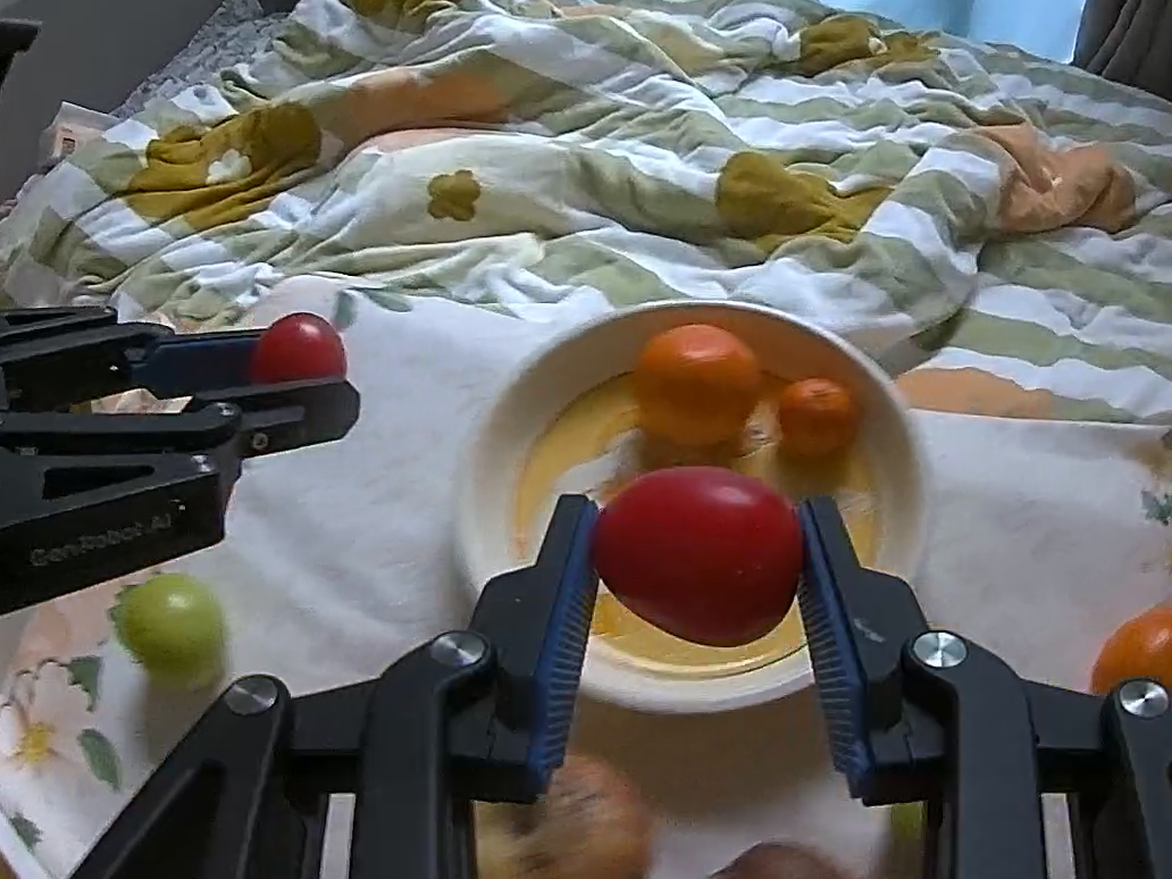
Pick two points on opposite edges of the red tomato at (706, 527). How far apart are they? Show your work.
Real size: about 2.7 cm
Edges: (668, 631), (728, 470)
Size in pixels = sqrt((728 - 668)^2 + (631 - 470)^2) = 172 px
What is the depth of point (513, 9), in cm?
95.8
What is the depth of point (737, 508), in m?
0.103
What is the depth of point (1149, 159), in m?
0.777
